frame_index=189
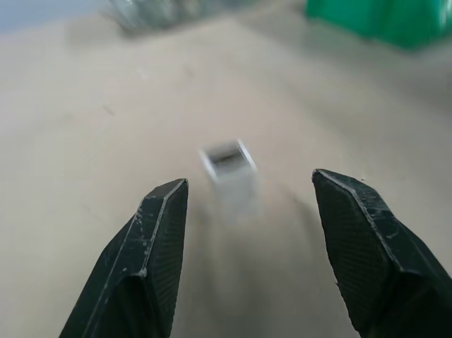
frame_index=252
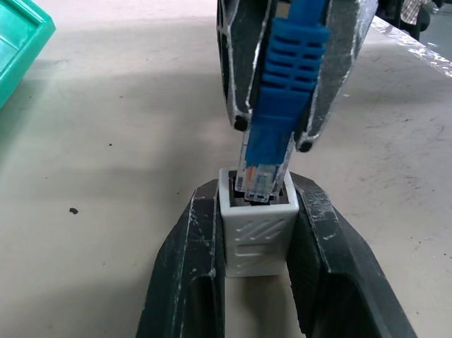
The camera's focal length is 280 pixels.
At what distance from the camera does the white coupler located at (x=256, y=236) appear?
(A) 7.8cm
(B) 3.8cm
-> A
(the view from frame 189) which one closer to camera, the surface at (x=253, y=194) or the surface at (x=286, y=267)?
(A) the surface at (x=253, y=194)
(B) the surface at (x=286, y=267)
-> B
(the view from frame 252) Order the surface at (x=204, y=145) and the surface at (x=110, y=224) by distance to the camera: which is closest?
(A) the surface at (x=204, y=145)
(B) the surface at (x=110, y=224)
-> B
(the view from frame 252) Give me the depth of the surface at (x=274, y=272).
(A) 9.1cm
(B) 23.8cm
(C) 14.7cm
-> A
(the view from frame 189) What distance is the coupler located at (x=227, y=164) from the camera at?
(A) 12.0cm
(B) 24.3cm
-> A
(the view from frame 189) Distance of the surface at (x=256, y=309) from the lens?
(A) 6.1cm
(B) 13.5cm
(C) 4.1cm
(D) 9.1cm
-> D
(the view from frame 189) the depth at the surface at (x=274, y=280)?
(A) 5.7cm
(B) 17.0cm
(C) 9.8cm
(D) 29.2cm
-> C
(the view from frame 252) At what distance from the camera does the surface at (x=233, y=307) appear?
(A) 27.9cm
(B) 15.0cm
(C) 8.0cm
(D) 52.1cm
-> C
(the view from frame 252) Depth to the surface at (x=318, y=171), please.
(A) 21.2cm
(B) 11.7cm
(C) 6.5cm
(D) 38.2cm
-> B
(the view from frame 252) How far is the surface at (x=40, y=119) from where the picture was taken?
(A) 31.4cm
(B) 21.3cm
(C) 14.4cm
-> C
